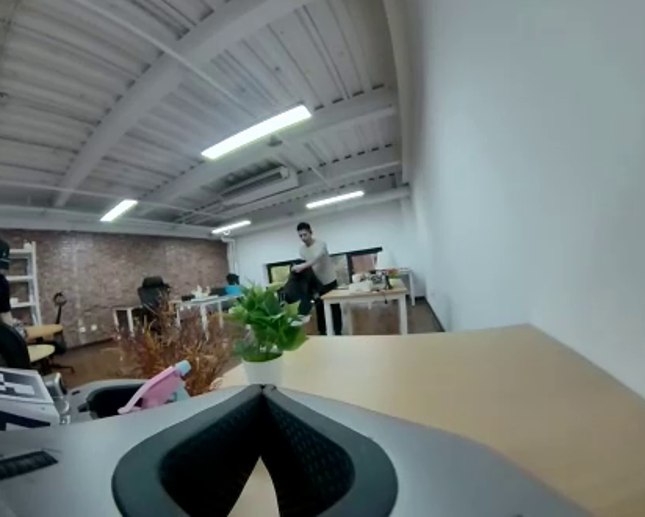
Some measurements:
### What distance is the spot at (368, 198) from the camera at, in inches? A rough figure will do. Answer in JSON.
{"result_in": 192}

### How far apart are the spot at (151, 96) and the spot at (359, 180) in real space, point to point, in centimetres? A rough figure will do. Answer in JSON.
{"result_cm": 413}

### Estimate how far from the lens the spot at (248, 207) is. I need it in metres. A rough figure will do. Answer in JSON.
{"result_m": 4.78}

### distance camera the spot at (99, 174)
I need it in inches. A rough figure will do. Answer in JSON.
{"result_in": 102}

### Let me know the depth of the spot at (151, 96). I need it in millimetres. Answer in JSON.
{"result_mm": 1497}

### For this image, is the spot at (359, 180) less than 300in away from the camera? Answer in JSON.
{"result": true}

